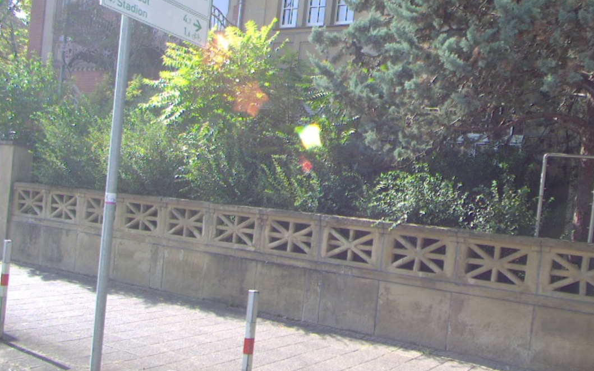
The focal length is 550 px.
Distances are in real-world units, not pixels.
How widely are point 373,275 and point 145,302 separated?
3.20 meters

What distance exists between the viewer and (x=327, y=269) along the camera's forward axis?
7030mm

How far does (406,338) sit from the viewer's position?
635cm

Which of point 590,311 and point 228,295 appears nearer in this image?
point 590,311

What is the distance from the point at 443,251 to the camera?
678 cm

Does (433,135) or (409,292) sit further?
(433,135)

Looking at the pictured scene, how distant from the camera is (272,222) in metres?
7.65

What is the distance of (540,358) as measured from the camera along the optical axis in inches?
217

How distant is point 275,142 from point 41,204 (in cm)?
430

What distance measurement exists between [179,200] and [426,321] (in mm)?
4149

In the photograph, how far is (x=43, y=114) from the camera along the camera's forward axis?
11.1 metres

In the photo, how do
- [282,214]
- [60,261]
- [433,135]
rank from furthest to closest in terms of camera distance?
[60,261]
[282,214]
[433,135]

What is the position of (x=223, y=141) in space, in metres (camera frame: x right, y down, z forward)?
(-1.08, -0.62, 8.65)

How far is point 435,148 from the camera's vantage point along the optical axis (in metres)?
8.52

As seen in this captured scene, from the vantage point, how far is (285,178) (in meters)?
7.95

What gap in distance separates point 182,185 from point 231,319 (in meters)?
2.83

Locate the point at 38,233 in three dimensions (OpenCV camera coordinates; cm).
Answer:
(-441, 84, 1015)

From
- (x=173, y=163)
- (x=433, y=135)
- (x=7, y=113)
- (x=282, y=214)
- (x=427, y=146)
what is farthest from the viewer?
(x=7, y=113)

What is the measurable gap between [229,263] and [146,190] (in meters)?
2.05

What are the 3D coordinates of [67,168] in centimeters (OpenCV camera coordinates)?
(-383, -24, 1001)

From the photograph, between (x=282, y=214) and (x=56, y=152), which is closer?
(x=282, y=214)

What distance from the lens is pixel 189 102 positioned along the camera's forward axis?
33.2 ft

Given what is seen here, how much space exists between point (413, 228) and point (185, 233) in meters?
3.63
